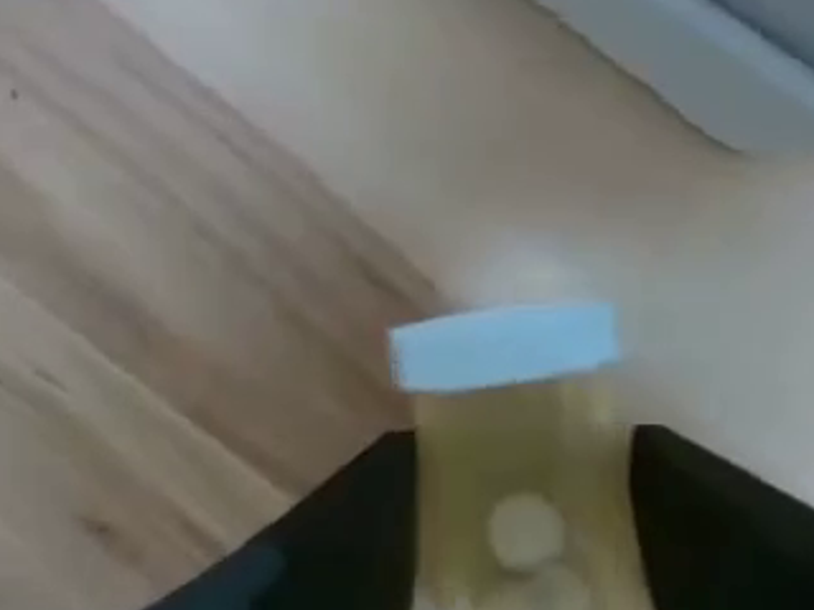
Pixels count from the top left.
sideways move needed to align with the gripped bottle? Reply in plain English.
Estimate: 0.1 centimeters left.
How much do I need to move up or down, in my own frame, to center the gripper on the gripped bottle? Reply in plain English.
Roughly 0.9 centimeters down.
